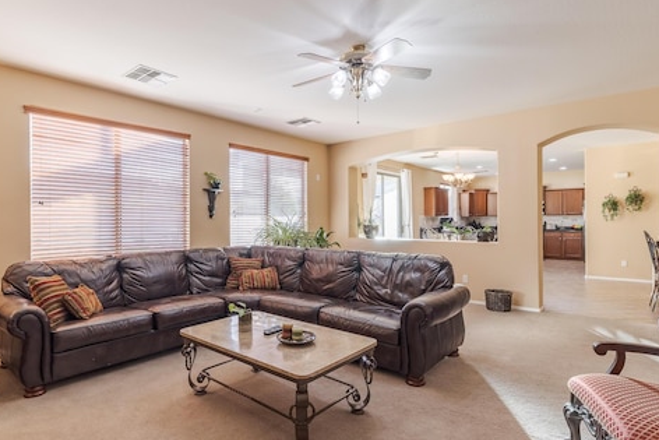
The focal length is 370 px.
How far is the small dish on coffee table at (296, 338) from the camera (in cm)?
255.7
